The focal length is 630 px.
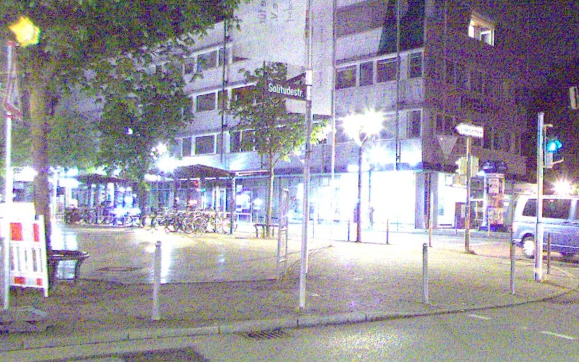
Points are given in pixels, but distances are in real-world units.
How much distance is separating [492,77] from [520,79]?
311 cm

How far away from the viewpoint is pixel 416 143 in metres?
37.6

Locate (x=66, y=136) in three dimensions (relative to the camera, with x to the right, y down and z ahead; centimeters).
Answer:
(-1325, -256, 3951)

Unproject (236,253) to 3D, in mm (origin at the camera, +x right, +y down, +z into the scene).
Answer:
(-1253, 1696, 15470)

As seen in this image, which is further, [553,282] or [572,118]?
[572,118]

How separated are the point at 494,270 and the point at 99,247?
10.2m

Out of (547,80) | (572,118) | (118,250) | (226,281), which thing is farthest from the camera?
(547,80)

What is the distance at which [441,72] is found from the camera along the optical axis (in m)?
38.3

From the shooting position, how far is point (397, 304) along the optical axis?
28.9ft

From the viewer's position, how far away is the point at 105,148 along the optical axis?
29768mm

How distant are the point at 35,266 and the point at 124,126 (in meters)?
22.2

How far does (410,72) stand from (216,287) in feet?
118

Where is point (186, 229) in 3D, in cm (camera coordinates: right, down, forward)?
(-391, 182, 2470)

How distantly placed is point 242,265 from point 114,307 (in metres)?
5.01

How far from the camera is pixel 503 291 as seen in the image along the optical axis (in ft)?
33.3

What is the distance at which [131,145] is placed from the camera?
30.9 meters

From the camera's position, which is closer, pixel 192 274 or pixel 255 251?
pixel 192 274

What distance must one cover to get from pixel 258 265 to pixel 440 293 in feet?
13.9

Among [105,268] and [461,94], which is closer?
[105,268]

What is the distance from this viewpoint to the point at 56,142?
4010 centimetres

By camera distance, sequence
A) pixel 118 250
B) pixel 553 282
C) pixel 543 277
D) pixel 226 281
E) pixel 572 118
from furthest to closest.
1. pixel 572 118
2. pixel 118 250
3. pixel 543 277
4. pixel 553 282
5. pixel 226 281

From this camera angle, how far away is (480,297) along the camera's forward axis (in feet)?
31.6

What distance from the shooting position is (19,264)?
9.22 m
